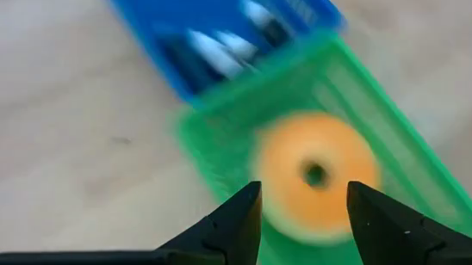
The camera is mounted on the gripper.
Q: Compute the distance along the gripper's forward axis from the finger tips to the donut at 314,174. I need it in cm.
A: 5.5
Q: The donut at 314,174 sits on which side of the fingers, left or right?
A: right
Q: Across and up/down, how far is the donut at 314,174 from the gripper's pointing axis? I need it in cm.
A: 1.2 to the right, 2.0 down
